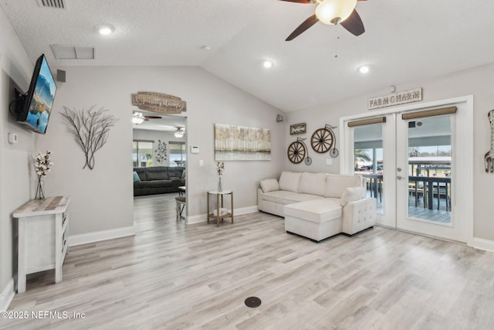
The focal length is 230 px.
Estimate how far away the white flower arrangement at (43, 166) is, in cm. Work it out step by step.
Edge pixels: (41, 152), (41, 178)
Actual size ≈ 32.8 cm
Apparent size = 178 − 152 = 26 px
Distance = focal length × actual size ÷ apparent size = 230 × 32.8 ÷ 26 = 290.2 cm
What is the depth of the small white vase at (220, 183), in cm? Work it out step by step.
Edge pixels: (220, 175), (220, 191)
Actual size ≈ 34.9 cm
Apparent size = 191 − 175 = 16 px
Distance = focal length × actual size ÷ apparent size = 230 × 34.9 ÷ 16 = 501.7 cm
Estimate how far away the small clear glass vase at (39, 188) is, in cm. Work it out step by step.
Edge pixels: (41, 177), (39, 199)
Actual size ≈ 28.3 cm
Apparent size = √((41 − 39)² + (199 − 177)²) = 22 px
Distance = focal length × actual size ÷ apparent size = 230 × 28.3 ÷ 22 = 295.9 cm
